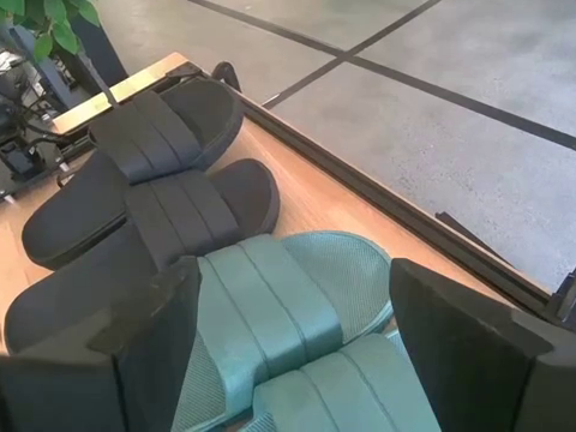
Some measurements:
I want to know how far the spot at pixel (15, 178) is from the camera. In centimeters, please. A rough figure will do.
68 centimeters.
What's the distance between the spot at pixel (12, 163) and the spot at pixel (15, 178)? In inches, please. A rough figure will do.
1 inch.
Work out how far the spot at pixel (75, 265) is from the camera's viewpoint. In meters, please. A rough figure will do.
0.31 meters.
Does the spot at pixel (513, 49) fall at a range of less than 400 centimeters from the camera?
Yes.
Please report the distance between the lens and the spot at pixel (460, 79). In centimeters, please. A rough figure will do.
207 centimeters.
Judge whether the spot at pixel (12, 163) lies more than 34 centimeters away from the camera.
Yes.
